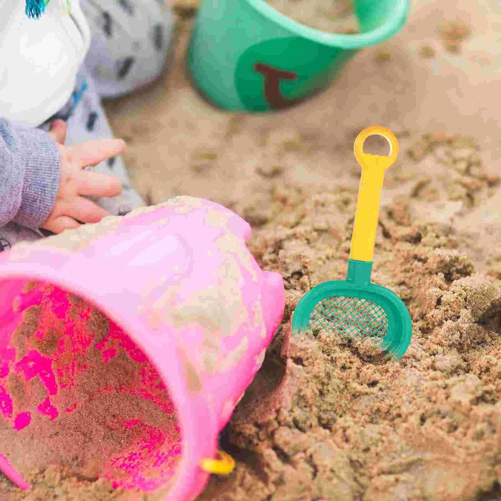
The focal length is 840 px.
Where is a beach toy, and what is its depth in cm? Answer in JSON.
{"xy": [358, 287], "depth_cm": 65.9}
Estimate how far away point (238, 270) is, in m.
0.616
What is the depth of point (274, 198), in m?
0.825
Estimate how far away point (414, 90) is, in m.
0.899
